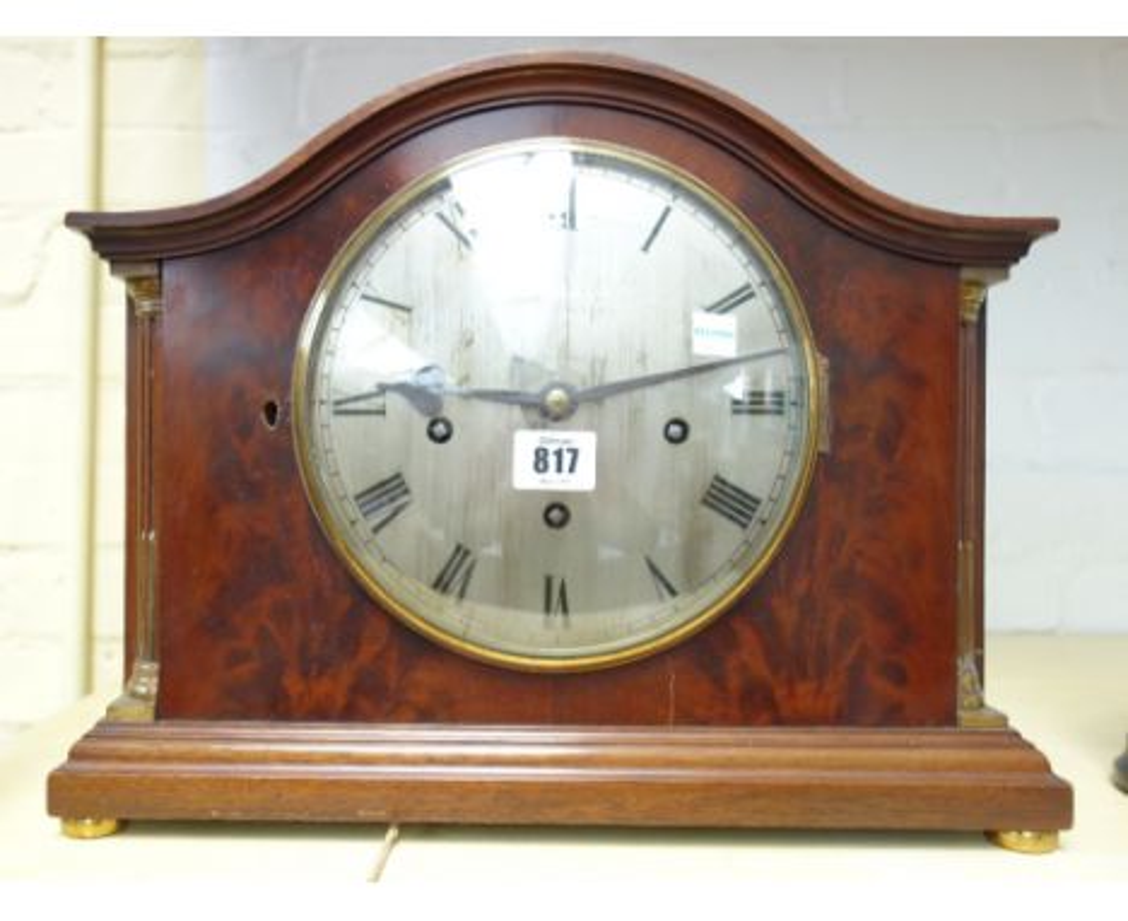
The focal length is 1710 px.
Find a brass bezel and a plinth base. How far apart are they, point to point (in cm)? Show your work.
Brass bezel: at (341, 536), depth ≈ 63.1 cm
Plinth base: at (562, 772), depth ≈ 61.4 cm
Gap across the image ≈ 11.7 cm
Depth gap = 63.1 - 61.4 = 1.7 cm
Distance = sqrt(gap across the image^2 + depth gap^2) = sqrt(11.7^2 + 1.7^2) = 11.8 cm
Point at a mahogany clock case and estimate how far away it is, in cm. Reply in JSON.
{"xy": [738, 671], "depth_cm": 63.3}
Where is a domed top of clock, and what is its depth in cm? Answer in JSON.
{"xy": [560, 90], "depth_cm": 63.2}
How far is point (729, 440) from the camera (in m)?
0.632
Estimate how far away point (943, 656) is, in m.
0.634
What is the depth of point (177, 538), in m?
0.635
